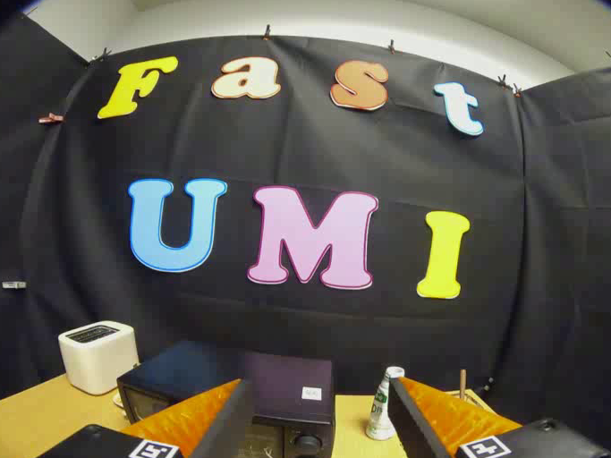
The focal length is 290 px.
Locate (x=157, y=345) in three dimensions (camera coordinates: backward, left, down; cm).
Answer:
(-75.1, 46.2, 39.3)

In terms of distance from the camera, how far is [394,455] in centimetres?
36.5

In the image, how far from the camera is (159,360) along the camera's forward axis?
1.363 feet

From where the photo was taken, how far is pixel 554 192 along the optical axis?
0.776 metres

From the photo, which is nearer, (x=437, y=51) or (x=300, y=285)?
(x=300, y=285)

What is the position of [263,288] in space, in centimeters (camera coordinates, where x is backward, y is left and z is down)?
(-79.2, 11.8, 18.7)

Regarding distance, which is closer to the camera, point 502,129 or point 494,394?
point 494,394

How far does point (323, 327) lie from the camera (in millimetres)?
781

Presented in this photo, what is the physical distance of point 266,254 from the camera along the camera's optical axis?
0.806 metres

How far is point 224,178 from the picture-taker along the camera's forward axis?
0.829 m

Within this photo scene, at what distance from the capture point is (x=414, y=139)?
2.879 feet

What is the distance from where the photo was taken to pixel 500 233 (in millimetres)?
852

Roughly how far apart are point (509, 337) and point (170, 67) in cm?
171.8

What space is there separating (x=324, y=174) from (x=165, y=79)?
0.746 m

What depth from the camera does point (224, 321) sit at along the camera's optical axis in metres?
0.773

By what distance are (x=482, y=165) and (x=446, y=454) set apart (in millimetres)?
1069

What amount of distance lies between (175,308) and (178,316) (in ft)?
0.093

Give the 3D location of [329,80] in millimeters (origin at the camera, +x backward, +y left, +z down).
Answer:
(-888, -72, -592)

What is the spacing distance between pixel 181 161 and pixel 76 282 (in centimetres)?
57.2

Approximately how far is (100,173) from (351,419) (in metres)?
1.119
